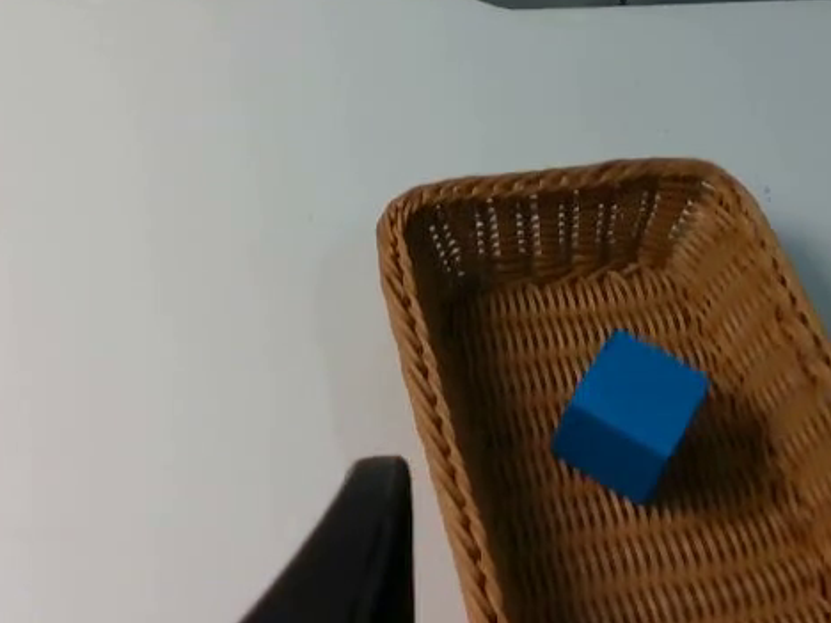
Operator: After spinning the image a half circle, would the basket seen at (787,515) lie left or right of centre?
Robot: left
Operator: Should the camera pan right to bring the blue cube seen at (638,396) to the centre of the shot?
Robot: yes
